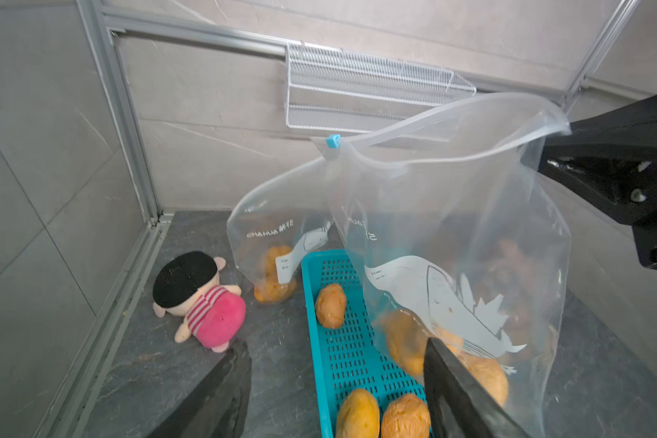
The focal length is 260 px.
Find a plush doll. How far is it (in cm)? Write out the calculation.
Pixel: (190, 294)
Edge pixels: (153, 288), (245, 310)
Apparent span = √((245 - 153)² + (310 - 288)²) = 95 px
Actual span ≈ 16.7 cm
Distance = focal length · actual span / apparent span = 260 · 16.7 / 95 = 45.7 cm
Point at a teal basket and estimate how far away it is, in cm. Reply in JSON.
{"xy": [350, 365], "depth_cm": 48.2}
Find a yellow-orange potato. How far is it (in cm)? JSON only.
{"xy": [332, 298], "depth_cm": 52.0}
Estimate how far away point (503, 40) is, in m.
0.676
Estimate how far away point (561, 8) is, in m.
0.662
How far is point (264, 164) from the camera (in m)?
0.726
